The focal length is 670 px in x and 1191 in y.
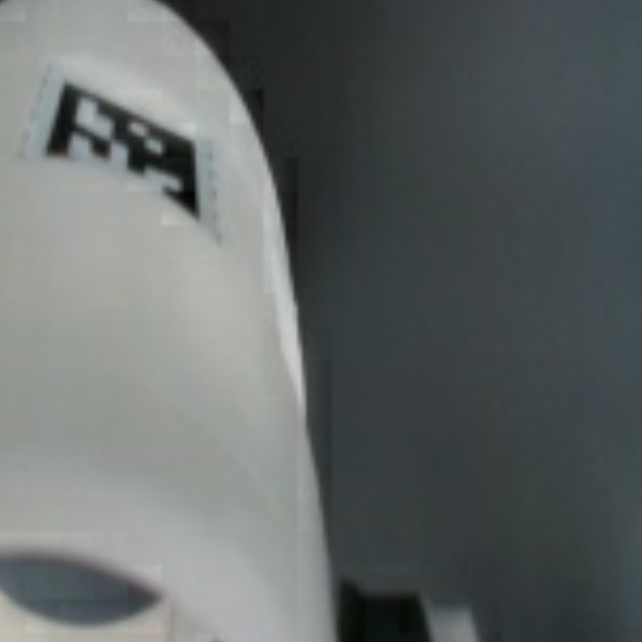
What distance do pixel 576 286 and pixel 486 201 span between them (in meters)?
0.033

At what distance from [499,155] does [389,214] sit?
0.032 meters

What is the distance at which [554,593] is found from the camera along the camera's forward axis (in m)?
0.219

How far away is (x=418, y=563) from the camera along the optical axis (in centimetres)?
20.6

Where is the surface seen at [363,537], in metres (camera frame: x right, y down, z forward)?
(0.012, 0.036, 0.201)

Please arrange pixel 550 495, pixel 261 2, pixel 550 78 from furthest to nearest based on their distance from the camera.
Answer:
pixel 550 495
pixel 550 78
pixel 261 2

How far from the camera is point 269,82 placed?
0.172 meters

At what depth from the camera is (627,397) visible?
0.213 metres

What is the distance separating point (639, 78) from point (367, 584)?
11.2 centimetres

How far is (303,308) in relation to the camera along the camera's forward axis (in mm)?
184

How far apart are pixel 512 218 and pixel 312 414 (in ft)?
0.211

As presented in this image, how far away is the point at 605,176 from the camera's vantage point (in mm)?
199

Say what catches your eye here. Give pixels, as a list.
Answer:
- tagged shade (108, 372)

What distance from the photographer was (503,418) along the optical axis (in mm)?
205

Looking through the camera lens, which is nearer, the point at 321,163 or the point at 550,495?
the point at 321,163

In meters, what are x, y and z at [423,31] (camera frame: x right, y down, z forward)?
(0.027, -0.043, 0.179)

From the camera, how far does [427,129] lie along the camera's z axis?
7.23 inches

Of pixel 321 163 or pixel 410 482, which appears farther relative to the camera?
pixel 410 482
